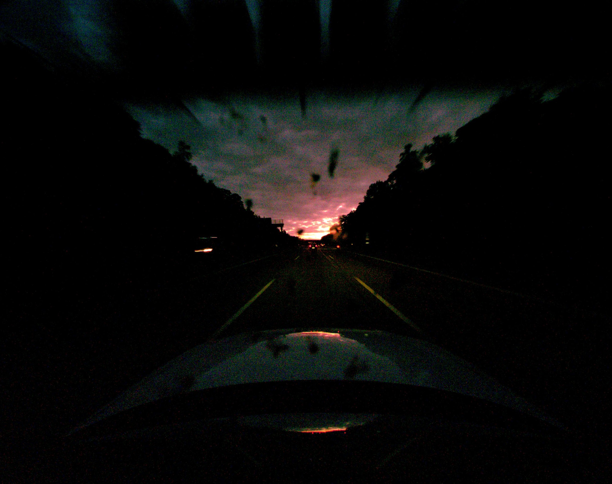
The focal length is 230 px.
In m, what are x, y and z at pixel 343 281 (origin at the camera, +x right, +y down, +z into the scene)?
(1.28, 1.53, 8.79)

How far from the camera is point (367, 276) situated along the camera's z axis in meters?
9.64

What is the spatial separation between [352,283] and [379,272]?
330 cm

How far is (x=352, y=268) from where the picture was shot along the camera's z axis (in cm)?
1262

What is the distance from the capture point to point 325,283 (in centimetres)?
821

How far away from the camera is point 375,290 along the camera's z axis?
23.0 feet

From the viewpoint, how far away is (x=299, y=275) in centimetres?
1035

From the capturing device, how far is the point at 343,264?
15318 millimetres

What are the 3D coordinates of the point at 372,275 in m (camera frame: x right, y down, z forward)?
(2.73, 1.50, 10.06)

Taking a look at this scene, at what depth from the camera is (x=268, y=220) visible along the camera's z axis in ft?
185

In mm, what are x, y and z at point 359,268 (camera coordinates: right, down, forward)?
(2743, 1523, 12699)

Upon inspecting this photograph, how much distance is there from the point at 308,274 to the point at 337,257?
36.1ft

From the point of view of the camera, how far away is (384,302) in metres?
5.60

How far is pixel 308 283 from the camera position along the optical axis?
8.41m
